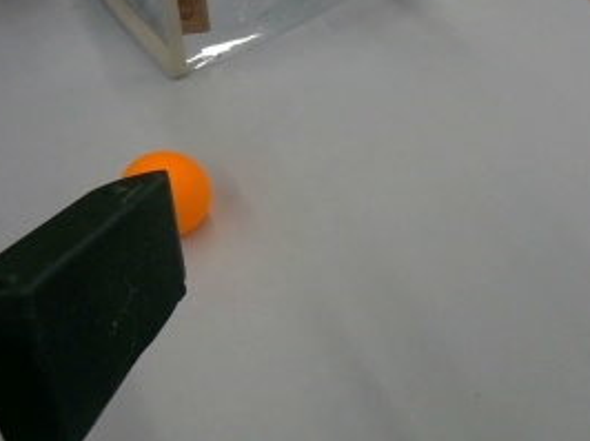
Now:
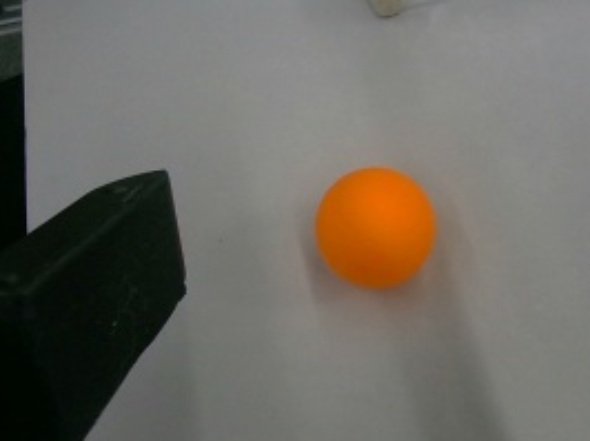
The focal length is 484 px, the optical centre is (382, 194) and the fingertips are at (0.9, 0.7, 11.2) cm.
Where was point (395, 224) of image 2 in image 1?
[181, 186]
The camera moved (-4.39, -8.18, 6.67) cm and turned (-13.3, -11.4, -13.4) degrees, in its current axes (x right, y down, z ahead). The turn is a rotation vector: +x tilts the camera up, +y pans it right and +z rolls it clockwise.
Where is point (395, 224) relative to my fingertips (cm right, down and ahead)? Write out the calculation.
In image 1: (181, 186)
Lens distortion: small
Corrected for the turn = (181, 186) rotated by (13.3, 11.4, 13.4) degrees = (300, 40)
Shift in y = 40 - 224 = -184 px
Pixels from centre = 40 - 194 = -154 px
Depth = (focal length * move down - pixels from centre * move ahead) / shift = (484 * (-8.18) - (-154) * 6.67) / (-184) = (-3959.12 - (-1027.18)) / (-184) = -2931.94 / (-184) = 15.9 cm
Right of the camera = (x - centre x) * depth / focal length = (395 - 382) * 15.9 / 484 = 0.4 cm
Down from the camera = (y - centre y) * depth / focal length = (224 - 194) * 15.9 / 484 = 1.0 cm
From the fingertips = (right, down, depth) - fingertips = (0.4, 1.0, 15.9) - (0.9, 0.7, 11.2) = (-0.5, 0.3, 4.7) cm
If I closed now, would that point be between the fingertips? no
